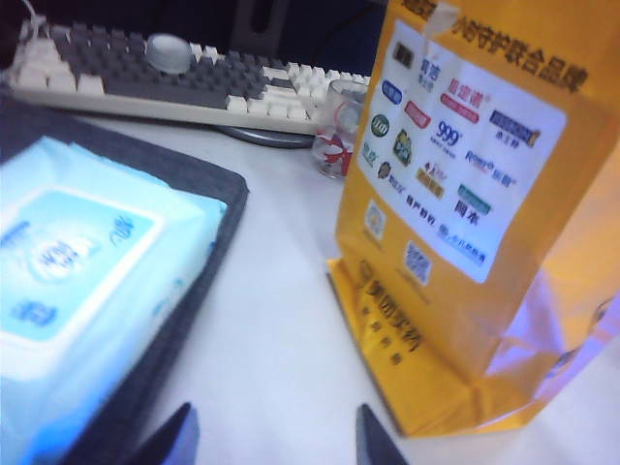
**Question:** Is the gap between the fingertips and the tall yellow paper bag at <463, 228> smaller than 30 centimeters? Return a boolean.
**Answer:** true

